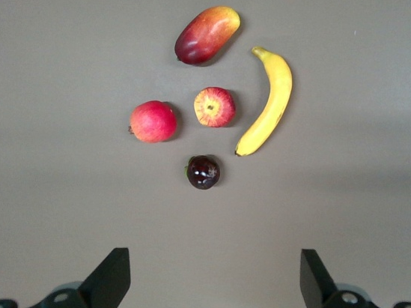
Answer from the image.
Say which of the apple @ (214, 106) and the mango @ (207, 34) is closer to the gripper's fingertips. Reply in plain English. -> That would be the apple.
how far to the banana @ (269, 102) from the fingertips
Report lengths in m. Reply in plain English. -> Estimated at 0.37 m.
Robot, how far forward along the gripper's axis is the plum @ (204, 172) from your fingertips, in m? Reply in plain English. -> I'd say 0.35 m.
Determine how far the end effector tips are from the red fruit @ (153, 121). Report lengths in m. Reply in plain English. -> Around 0.37 m to the red fruit @ (153, 121).
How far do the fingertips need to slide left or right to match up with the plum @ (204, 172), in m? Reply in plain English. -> Close to 0.04 m left.
